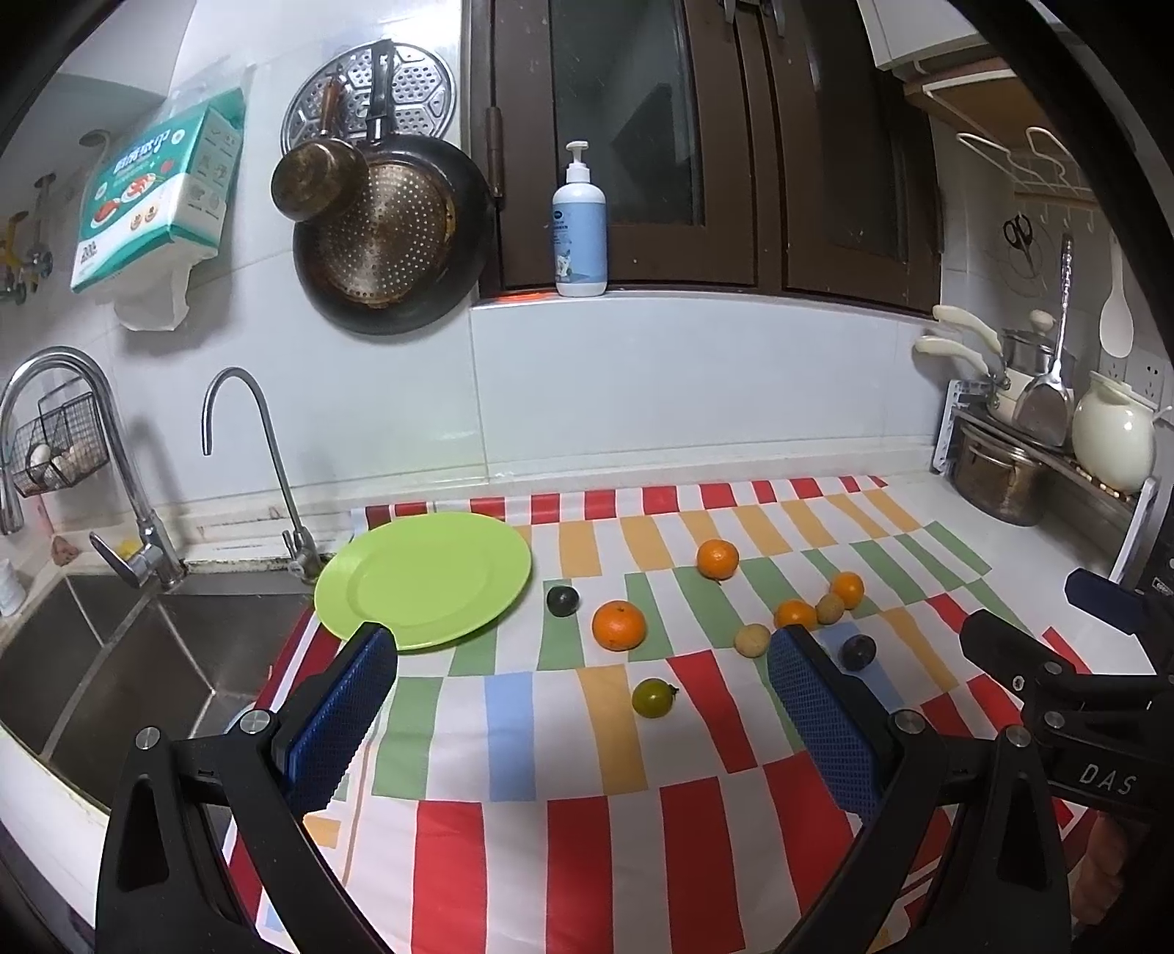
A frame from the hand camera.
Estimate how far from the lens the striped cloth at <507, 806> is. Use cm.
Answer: Approximately 22.3 centimeters
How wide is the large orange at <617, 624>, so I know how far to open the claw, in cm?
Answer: Approximately 4.2 centimeters
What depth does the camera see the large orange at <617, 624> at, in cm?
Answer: Approximately 33.3 centimeters
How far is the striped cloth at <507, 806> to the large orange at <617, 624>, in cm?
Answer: Approximately 15.9 centimeters
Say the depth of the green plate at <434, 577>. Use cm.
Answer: Approximately 42.8 centimeters
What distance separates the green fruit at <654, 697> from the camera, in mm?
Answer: Approximately 276 millimeters
